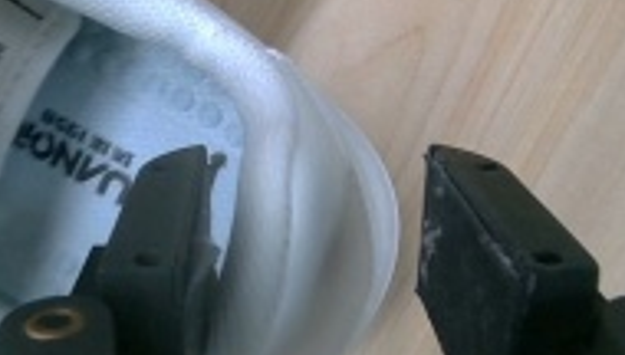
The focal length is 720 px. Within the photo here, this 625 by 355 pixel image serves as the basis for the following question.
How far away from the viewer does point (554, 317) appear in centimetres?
7.2

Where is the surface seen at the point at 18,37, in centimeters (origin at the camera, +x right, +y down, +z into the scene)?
(-6.4, -3.0, 14.8)

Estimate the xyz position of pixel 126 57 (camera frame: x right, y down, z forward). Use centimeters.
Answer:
(-4.2, -2.7, 15.9)

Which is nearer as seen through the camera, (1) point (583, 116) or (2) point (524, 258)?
(2) point (524, 258)

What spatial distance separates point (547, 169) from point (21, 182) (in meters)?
0.136

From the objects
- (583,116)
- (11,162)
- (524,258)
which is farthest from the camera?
(583,116)

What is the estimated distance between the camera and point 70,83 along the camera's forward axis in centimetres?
15.9

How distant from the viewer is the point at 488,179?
91 mm

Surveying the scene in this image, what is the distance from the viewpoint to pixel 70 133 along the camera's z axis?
0.517 feet

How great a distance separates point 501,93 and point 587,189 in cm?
3.4

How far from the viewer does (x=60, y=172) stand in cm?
15.7

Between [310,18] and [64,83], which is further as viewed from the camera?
[310,18]

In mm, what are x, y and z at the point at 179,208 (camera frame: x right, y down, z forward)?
(-15, 4, 81)

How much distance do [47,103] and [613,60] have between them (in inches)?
5.82

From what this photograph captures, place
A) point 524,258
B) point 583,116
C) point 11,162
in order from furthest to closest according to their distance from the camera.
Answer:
point 583,116
point 11,162
point 524,258

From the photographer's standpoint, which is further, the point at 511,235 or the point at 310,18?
the point at 310,18

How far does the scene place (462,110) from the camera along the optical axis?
0.660 ft

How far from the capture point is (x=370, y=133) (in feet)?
0.664

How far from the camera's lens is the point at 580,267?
0.235ft

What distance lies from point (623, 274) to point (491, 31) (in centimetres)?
7.4

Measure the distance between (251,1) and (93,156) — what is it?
0.073m

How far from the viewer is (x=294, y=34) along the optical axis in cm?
20.4

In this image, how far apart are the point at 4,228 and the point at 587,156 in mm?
150
